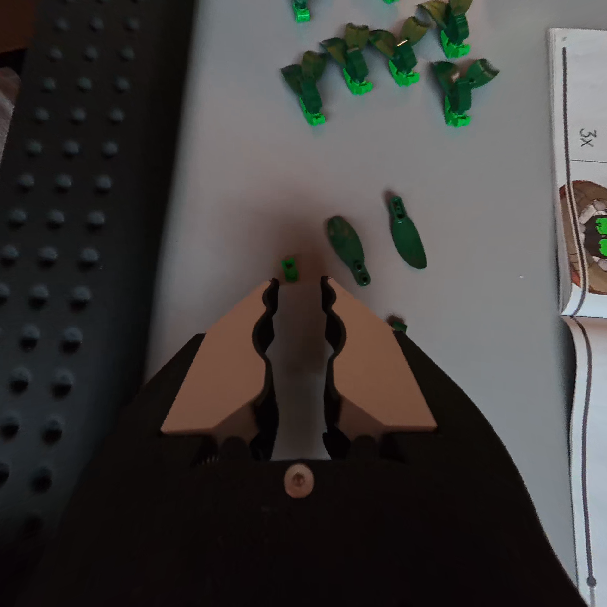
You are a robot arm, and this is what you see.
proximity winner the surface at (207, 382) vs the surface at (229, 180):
the surface at (207, 382)
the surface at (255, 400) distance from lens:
2.8 inches
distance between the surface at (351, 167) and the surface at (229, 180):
3.1 inches
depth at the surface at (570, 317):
5.8 inches
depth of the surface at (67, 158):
5.8 inches
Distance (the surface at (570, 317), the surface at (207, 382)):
7.8 inches
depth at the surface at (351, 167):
6.5 inches
